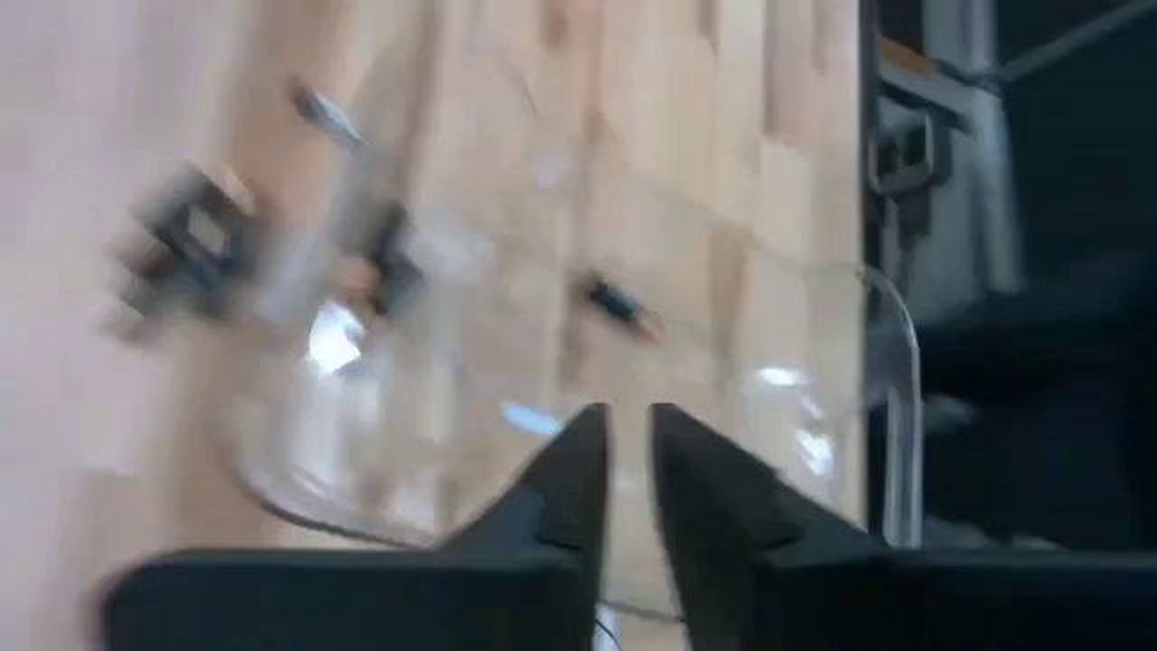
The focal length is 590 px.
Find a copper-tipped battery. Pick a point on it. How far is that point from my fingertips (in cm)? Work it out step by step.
Where the fingertips would meet: at (636, 433), depth ≈ 11.0 cm
Copper-tipped battery: at (604, 295), depth ≈ 33.7 cm
Ahead = object depth - fingertip depth = 33.7 - 11.0 = 22.7 cm
Right of the fingertips ≈ 0.3 cm
Down from the fingertips ≈ -4.0 cm
Straight-line distance = √(ahead² + right² + down²) = √(22.7² + 0.3² + (-4.0)²) = 23.1 cm
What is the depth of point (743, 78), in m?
0.407
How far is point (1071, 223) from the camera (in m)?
1.862
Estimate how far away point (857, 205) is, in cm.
43.7
